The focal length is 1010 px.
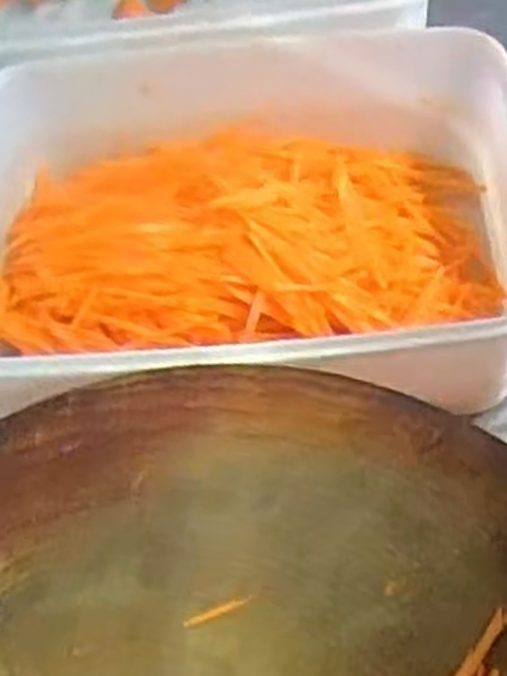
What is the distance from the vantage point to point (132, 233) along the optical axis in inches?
22.32

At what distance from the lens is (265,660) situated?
40.9cm

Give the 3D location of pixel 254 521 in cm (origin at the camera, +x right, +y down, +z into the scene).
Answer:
(0.0, 8.1, 44.2)

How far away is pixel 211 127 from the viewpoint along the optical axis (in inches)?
26.17

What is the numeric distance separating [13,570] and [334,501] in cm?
14.2

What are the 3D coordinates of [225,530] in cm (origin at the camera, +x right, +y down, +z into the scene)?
(-1.2, 8.5, 44.2)

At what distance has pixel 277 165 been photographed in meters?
0.633

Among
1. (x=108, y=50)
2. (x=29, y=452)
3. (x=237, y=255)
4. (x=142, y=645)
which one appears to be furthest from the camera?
(x=108, y=50)

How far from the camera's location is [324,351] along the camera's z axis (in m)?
0.488

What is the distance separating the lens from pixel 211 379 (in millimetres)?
488

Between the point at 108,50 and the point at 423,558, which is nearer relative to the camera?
the point at 423,558

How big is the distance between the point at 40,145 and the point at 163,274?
0.550ft

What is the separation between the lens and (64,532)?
1.472 ft

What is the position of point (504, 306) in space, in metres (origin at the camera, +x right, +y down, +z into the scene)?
(0.150, -0.019, 0.595)

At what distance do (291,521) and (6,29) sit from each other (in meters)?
0.542

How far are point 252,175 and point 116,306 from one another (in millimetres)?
104

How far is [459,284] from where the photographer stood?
588 millimetres

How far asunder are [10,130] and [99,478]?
11.17 inches

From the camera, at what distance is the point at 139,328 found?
56.0cm

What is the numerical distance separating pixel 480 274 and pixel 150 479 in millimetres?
260

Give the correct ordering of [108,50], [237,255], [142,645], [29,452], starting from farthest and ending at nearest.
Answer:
1. [108,50]
2. [237,255]
3. [29,452]
4. [142,645]

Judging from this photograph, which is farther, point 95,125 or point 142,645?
point 95,125

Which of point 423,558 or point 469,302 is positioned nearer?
point 423,558
